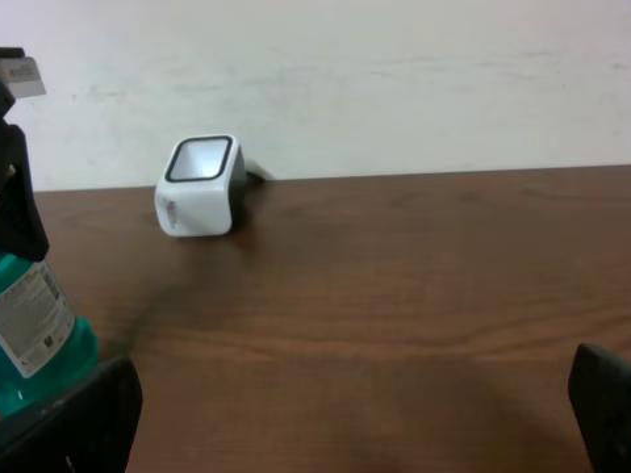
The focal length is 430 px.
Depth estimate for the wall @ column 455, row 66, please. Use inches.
Looks like 19.9 inches.
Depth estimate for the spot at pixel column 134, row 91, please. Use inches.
Looks like 23.4 inches.
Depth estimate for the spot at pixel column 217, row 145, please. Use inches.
Looks like 20.9 inches.
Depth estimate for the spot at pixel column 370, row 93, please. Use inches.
Looks like 21.3 inches.
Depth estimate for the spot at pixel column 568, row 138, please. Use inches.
Looks like 20.6 inches.
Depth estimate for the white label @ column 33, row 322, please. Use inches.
Looks like 10.8 inches.
